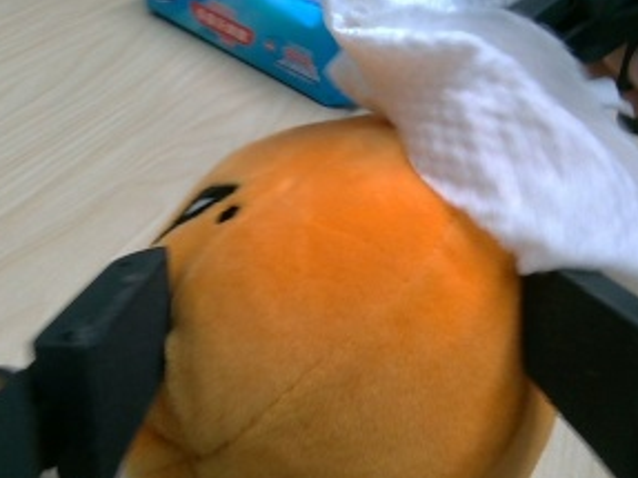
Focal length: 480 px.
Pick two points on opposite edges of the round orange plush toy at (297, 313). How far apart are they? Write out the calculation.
Physical span ≈ 6.2 cm
Endpoints: (174, 313), (519, 313)
Apparent span = 519 − 174 = 345 px
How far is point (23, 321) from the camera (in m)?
0.190
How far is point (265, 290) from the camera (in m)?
0.082
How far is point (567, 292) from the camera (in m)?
0.079
